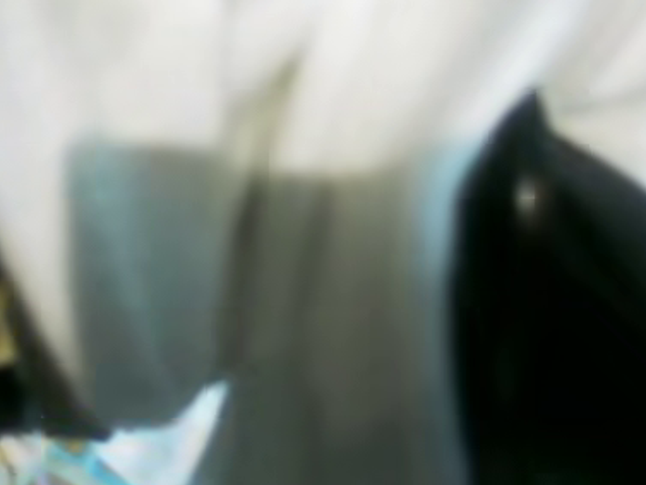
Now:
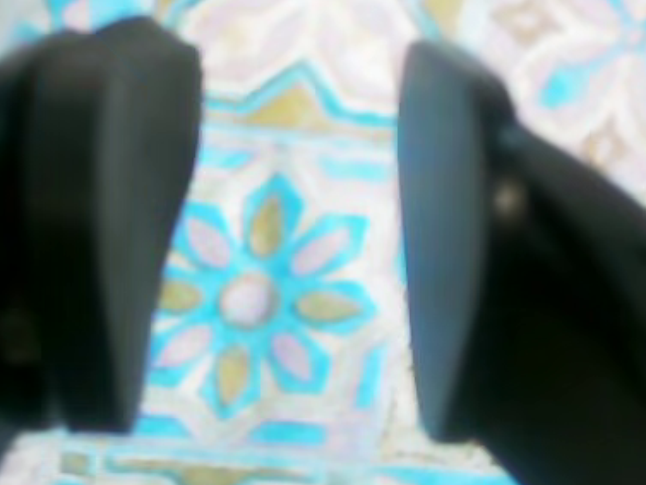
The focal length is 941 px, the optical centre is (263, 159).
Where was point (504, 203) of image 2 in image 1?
on the gripper
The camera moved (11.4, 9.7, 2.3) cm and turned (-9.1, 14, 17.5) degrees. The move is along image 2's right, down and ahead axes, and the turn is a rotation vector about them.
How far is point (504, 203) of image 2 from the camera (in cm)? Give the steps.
Match in image 1: it moves with the camera, so can't triangulate
Depth ≈ 8.9 cm
